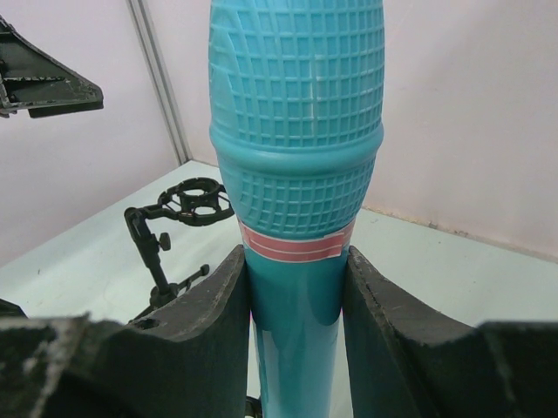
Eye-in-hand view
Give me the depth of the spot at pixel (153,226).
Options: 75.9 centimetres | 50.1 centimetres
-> 75.9 centimetres
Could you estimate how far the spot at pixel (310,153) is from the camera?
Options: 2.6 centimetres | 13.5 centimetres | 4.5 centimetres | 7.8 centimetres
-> 7.8 centimetres
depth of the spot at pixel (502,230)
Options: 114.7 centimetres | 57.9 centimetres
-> 57.9 centimetres
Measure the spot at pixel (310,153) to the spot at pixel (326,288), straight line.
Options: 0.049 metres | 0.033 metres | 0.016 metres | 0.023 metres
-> 0.049 metres
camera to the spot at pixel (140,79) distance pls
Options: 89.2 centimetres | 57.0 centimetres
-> 89.2 centimetres
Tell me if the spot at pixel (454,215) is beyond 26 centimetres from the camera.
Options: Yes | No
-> Yes
